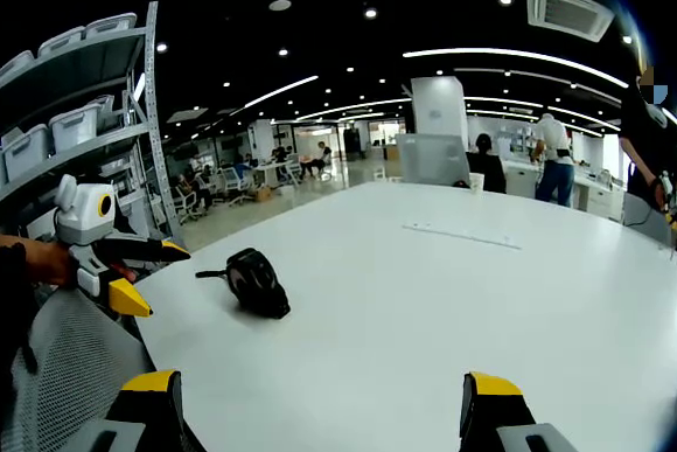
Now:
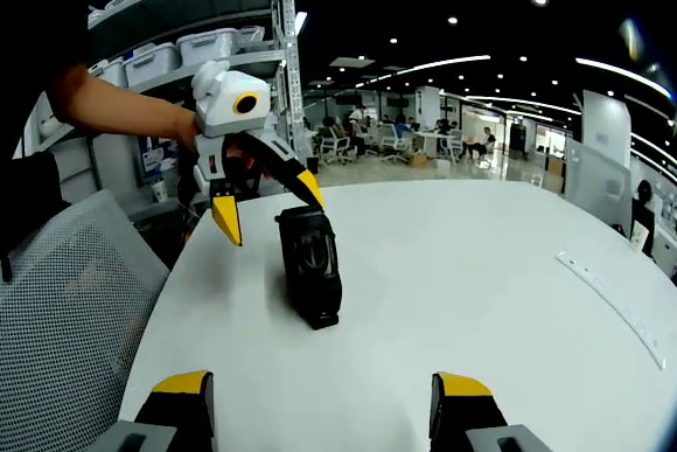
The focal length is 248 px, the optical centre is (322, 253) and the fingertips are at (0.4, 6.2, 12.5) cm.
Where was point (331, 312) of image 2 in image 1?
[285, 303]
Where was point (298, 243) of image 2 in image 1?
[246, 276]
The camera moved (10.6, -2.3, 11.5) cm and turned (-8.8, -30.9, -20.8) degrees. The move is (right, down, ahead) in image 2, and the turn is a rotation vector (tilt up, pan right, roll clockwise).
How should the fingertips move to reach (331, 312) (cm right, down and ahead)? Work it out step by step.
Match in image 1: (285, 303)
Lens distortion: small
With the camera's turn undone = (285, 303) rotated by (8.8, 30.9, 20.8) degrees = (411, 274)
Shift in x = 411 − 331 = 80 px
Pixels from centre = 411 − 322 = 89 px
Depth = (focal length × move right − pixels from centre × move ahead) ÷ shift = (248 × 10.6 − 89 × 11.5) ÷ 80 = (2628.8 − 1023.5) ÷ 80 = 1605.3 ÷ 80 = 20.1 cm
Right of the camera = (x − centre x) × depth ÷ focal length = (331 − 322) × 20.1 ÷ 248 = 0.7 cm
Down from the camera = (y − centre y) × depth ÷ focal length = (312 − 253) × 20.1 ÷ 248 = 4.8 cm
From the fingertips = (right, down, depth) − fingertips = (0.7, 4.8, 20.1) − (0.4, 6.2, 12.5) = (0.3, -1.4, 7.6) cm
Between the fingers? no
